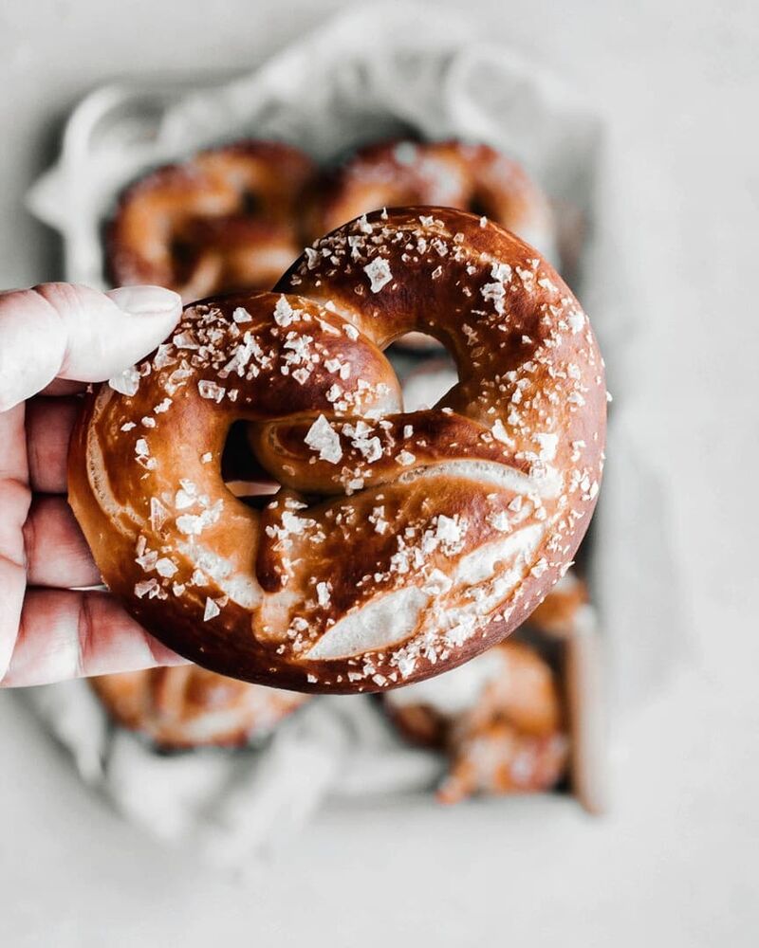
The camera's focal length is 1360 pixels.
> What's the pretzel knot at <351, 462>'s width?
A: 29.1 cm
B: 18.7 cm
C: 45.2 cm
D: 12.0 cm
D: 12.0 cm
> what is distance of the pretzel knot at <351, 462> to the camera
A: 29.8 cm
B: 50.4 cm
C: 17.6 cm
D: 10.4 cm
A: 29.8 cm
